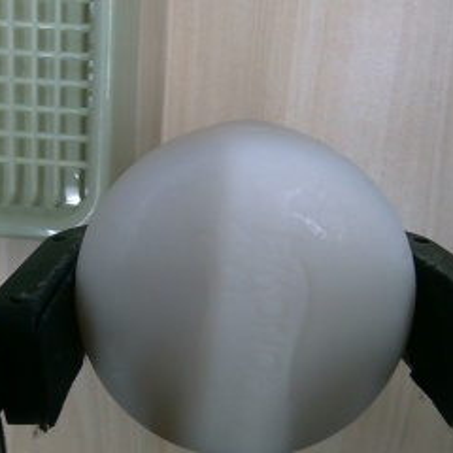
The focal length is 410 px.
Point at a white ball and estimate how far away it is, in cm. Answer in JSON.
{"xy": [246, 272], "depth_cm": 6.8}
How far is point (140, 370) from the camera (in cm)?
7.5
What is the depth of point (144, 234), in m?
0.070
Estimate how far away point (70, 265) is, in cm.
8.0
